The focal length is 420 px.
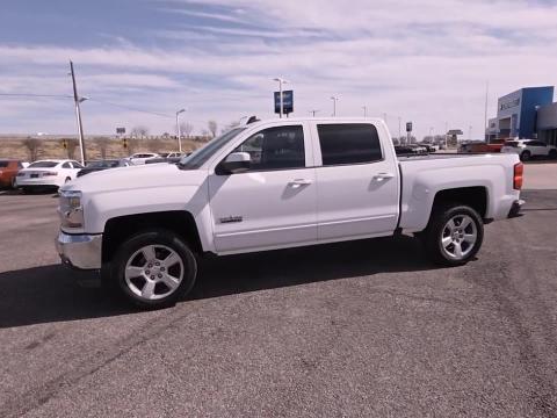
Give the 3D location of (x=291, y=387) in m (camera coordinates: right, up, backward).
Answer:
(0.09, -1.24, -2.95)

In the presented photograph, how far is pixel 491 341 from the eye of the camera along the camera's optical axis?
3.48 meters

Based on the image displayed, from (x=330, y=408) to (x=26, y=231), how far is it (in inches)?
332

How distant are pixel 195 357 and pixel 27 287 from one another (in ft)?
9.94

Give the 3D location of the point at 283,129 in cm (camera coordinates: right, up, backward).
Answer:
(6, 90, -478)

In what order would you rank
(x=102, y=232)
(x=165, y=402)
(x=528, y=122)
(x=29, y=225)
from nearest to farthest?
(x=165, y=402)
(x=102, y=232)
(x=29, y=225)
(x=528, y=122)

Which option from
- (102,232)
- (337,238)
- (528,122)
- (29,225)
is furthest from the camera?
(528,122)

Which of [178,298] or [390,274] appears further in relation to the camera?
[390,274]

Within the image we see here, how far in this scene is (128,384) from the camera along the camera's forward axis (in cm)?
302

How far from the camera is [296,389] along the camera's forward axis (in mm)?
2914

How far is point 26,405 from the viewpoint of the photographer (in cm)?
280

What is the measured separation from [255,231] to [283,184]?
1.97 ft

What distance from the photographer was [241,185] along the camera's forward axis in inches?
176

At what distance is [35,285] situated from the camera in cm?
529

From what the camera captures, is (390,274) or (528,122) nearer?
(390,274)

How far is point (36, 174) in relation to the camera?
56.2 feet

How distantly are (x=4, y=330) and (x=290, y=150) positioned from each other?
335 cm

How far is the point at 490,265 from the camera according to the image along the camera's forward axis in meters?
5.61

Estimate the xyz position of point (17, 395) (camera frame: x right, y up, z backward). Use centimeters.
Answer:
(-180, -129, -292)

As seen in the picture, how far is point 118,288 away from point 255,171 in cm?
185

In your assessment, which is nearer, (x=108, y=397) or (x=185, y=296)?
(x=108, y=397)

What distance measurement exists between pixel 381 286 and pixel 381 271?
0.59 metres

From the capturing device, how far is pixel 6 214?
38.3 feet
